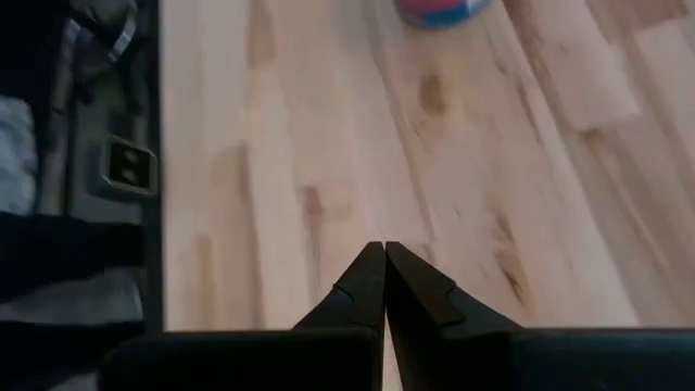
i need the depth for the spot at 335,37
294 mm
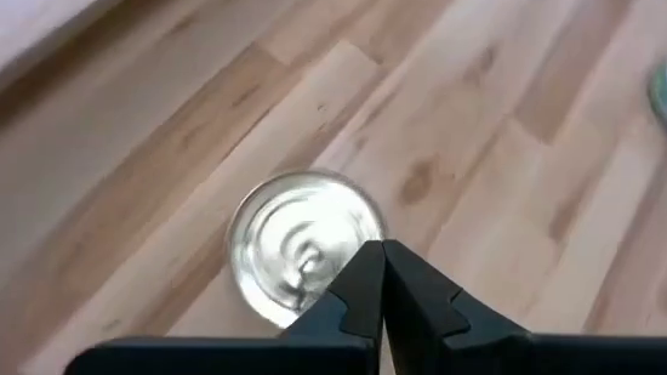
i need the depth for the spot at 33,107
238 mm
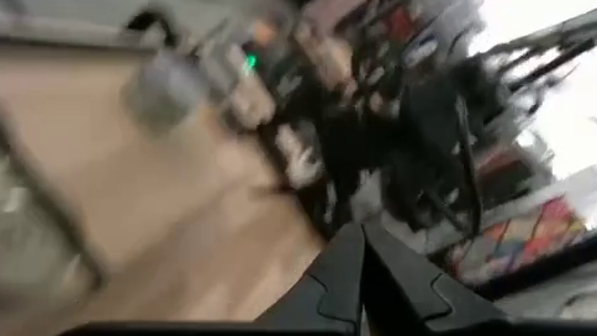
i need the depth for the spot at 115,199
473 mm
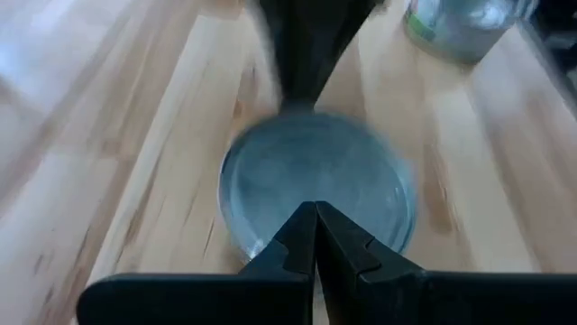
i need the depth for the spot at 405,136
194 mm
